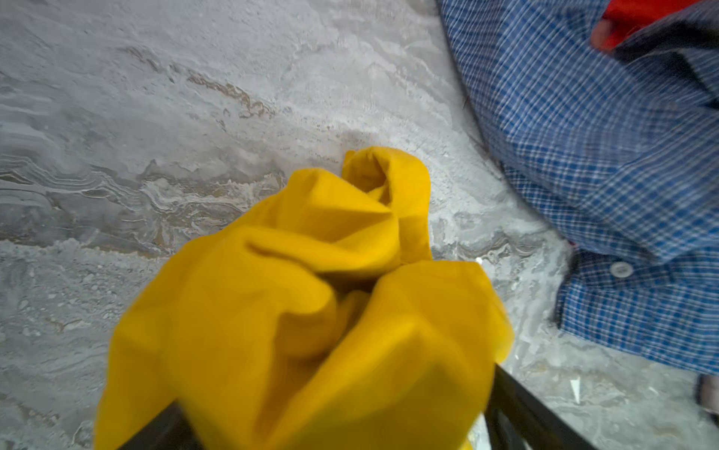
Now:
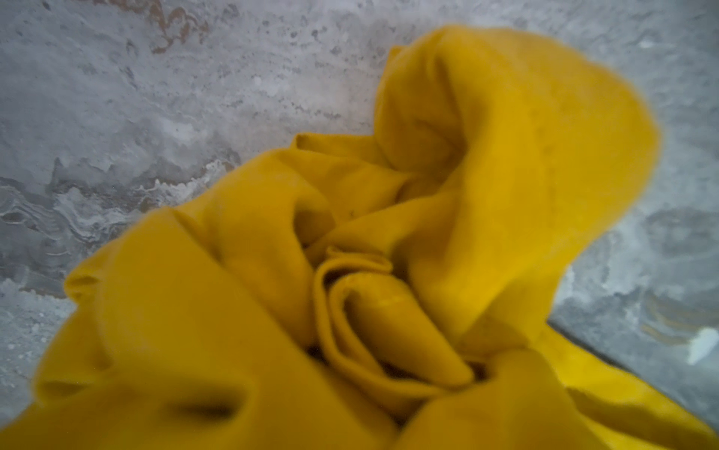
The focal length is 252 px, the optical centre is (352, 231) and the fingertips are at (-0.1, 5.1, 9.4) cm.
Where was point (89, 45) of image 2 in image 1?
[197, 105]
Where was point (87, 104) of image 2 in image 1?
[187, 133]
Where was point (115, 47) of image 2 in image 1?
[216, 110]
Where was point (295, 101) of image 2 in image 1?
[317, 152]
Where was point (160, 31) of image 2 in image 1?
[246, 108]
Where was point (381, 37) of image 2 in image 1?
[357, 135]
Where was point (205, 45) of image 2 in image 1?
[271, 120]
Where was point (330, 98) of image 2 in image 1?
[334, 154]
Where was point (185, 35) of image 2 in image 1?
[261, 113]
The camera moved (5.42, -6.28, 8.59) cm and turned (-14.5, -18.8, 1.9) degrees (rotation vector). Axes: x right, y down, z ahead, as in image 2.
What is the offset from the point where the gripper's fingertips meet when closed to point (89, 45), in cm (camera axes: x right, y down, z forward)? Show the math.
Same point in image 1: (197, 105)
Lens distortion: small
With the camera's turn undone = (197, 105) rotated by (14.5, 18.8, -1.9) degrees = (275, 43)
Parallax in x = 275 - 89 = 186 px
Pixels from centre = 275 - 352 = -77 px
Depth = (focal length * move right - pixels from centre * move ahead) / parallax = (252 * 5.42 - (-77) * 8.59) / 186 = (1365.84 - (-661.43)) / 186 = 2027.27 / 186 = 10.9 cm
Right of the camera: about -11.4 cm
Down from the camera: about -7.5 cm
From the fingertips = (right, down, depth) - fingertips = (-11.4, -7.5, 10.9) - (-0.1, 5.1, 9.4) = (-11.3, -12.6, 1.5) cm
Between the fingers? no
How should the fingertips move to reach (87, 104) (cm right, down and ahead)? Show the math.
Same point in image 1: (187, 133)
Lens distortion: small
With the camera's turn undone = (187, 133) rotated by (14.5, 18.8, -1.9) degrees = (271, 77)
Parallax in x = 271 - 87 = 184 px
Pixels from centre = 271 - 352 = -81 px
Depth = (focal length * move right - pixels from centre * move ahead) / parallax = (252 * 5.42 - (-81) * 8.59) / 184 = (1365.84 - (-695.79)) / 184 = 2061.63 / 184 = 11.2 cm
Right of the camera: about -11.8 cm
Down from the camera: about -5.3 cm
From the fingertips = (right, down, depth) - fingertips = (-11.8, -5.3, 11.2) - (-0.1, 5.1, 9.4) = (-11.7, -10.4, 1.8) cm
Between the fingers? no
